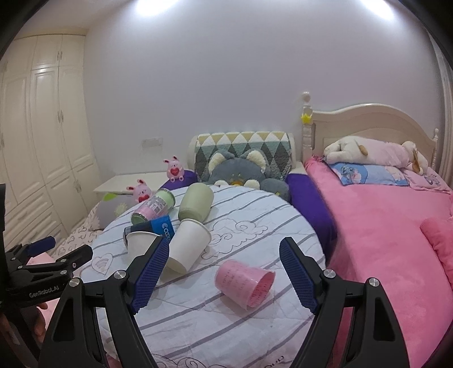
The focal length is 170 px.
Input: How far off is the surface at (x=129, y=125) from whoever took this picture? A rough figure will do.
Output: about 1374 millimeters
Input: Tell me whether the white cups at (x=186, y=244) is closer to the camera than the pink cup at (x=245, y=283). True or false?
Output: false
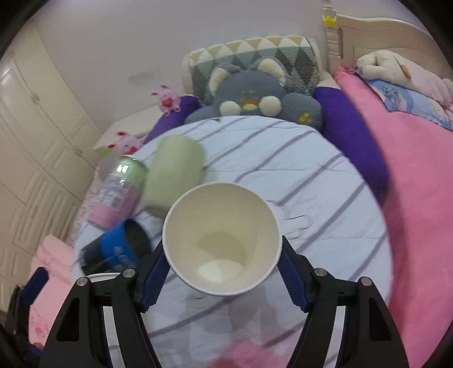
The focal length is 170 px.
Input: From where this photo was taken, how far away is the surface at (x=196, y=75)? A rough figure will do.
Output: about 756 millimeters
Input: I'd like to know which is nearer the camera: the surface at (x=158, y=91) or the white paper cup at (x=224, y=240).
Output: the white paper cup at (x=224, y=240)
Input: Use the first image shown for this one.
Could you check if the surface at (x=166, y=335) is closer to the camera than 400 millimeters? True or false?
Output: true
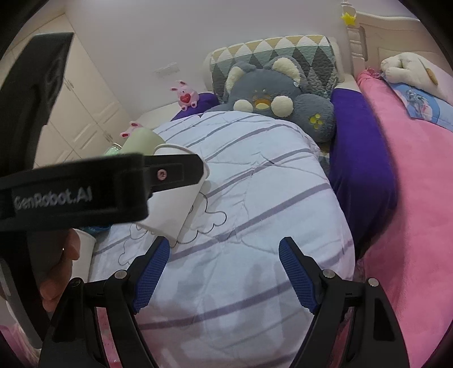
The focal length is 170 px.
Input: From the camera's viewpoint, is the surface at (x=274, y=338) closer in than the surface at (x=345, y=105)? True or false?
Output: true
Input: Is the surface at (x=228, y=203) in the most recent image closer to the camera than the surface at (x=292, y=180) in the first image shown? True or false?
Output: true
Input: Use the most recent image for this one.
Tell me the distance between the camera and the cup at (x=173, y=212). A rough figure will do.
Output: about 162 millimeters
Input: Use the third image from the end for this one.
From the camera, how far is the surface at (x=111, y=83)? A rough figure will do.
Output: about 1182 millimeters
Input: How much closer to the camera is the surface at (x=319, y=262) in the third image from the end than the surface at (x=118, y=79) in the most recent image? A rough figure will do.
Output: 981 millimeters
